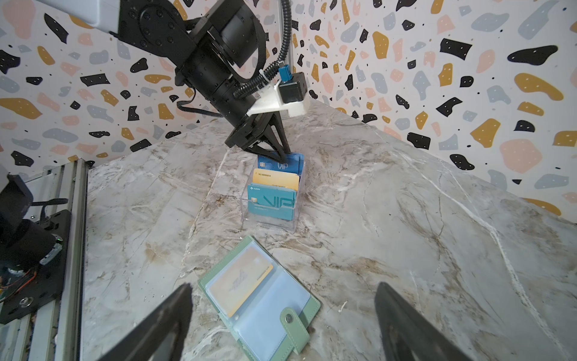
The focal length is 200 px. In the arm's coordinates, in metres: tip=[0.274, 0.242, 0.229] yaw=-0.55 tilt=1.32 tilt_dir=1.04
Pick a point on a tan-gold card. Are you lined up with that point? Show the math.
Tan-gold card: pixel (241, 279)
Spot straight below the gripper: below the image
Gap right in the image ~ -0.074 m
Gap up in the image ~ 0.098 m
Image right, in the arm's axes = (cos(yaw), sin(yaw)) = (cos(-0.55), sin(-0.55)) = (0.853, -0.523)
Image up, in the arm's axes = (-sin(yaw), cos(yaw)) = (0.523, 0.853)
Move = gap right * image right + gap up * image up = -0.074 * (0.853, -0.523) + 0.098 * (0.523, 0.853) = (-0.012, 0.122) m
Target = tip + move = (0.274, 0.242) + (-0.012, 0.122) = (0.262, 0.364) m
Length of the move = sqrt((-0.012)**2 + 0.122**2) = 0.123 m
Lined up (within 0.02 m)? 0.123 >= 0.02, so no
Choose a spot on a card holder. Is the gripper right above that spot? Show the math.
Card holder: pixel (295, 331)
Spot straight below the gripper: below the image
Gap right in the image ~ 0.004 m
Gap up in the image ~ 0.032 m
Image right, in the arm's axes = (cos(yaw), sin(yaw)) = (cos(-0.55), sin(-0.55)) = (0.853, -0.523)
Image up, in the arm's axes = (-sin(yaw), cos(yaw)) = (0.523, 0.853)
Move = gap right * image right + gap up * image up = 0.004 * (0.853, -0.523) + 0.032 * (0.523, 0.853) = (0.020, 0.025) m
Target = tip + move = (0.274, 0.242) + (0.020, 0.025) = (0.294, 0.267) m
Length of the move = sqrt(0.020**2 + 0.025**2) = 0.032 m
Lined up (within 0.02 m)? 0.032 >= 0.02, so no
